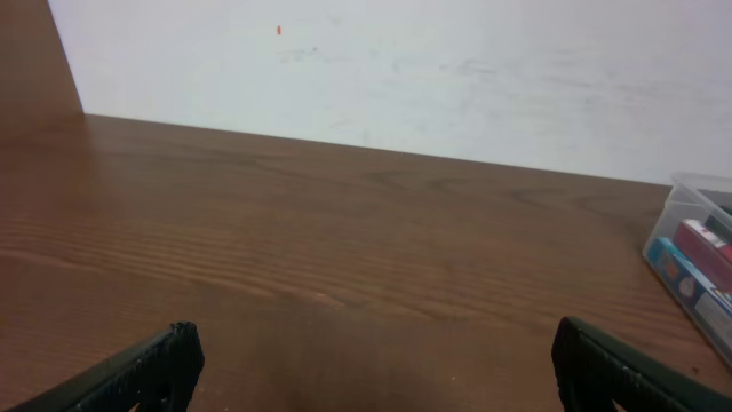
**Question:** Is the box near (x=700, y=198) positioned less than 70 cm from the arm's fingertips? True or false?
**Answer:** true

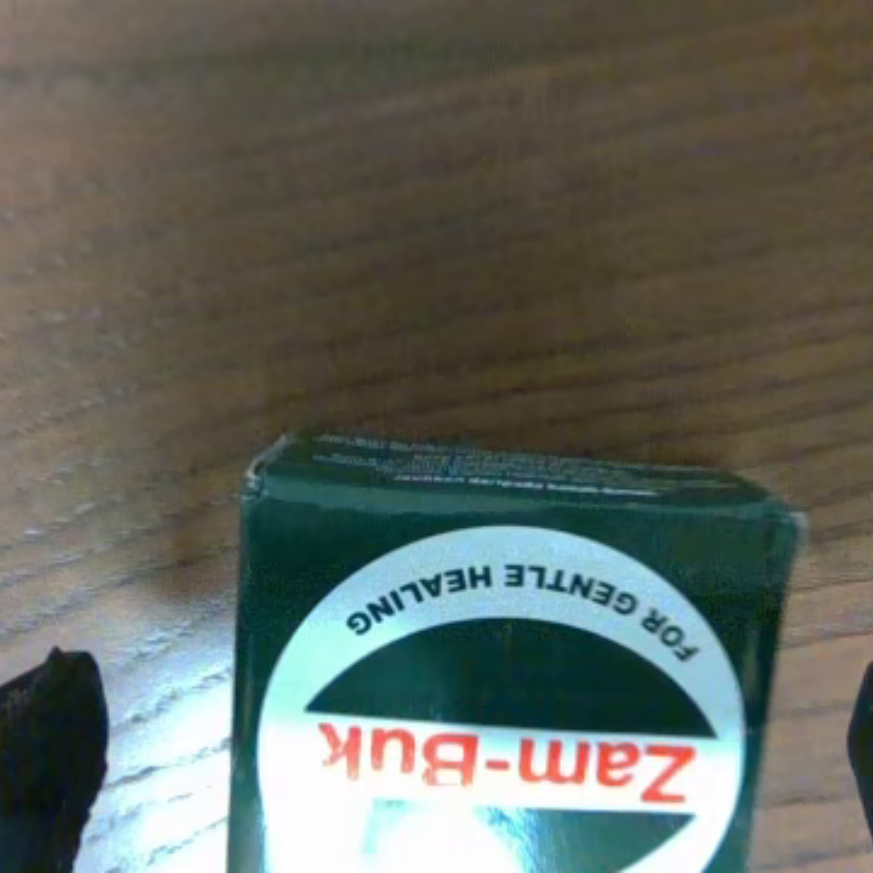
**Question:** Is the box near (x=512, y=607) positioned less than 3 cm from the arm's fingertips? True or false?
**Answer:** true

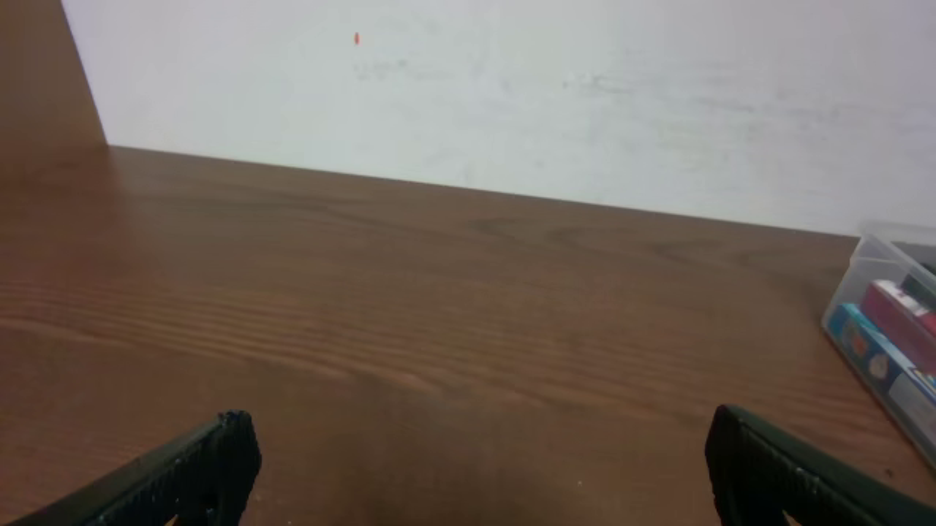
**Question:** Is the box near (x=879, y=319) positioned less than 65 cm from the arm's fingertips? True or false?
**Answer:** true

